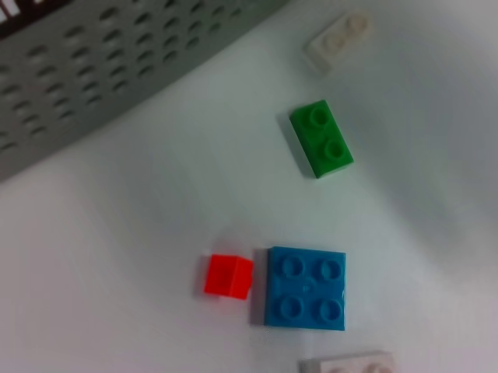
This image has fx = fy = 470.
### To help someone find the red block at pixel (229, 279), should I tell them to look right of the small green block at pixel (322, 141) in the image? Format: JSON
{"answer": "no"}

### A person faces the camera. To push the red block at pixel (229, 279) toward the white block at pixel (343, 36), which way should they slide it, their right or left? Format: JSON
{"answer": "left"}

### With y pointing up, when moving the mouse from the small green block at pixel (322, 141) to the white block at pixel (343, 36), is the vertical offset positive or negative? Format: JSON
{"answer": "positive"}

